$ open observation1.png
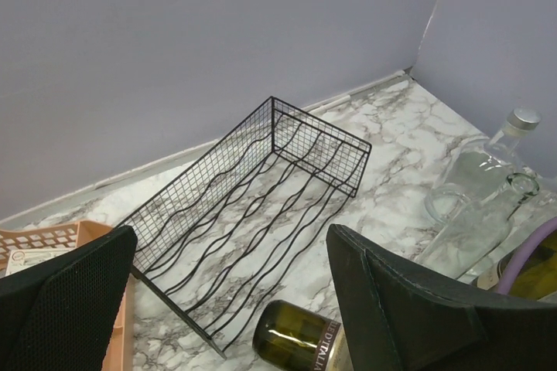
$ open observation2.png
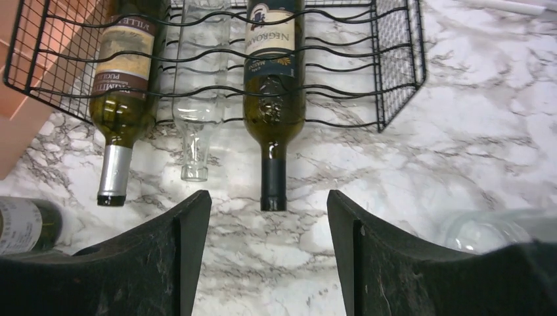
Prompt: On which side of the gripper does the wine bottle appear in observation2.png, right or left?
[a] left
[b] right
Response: [a]

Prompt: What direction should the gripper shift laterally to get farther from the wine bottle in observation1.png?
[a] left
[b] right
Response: [a]

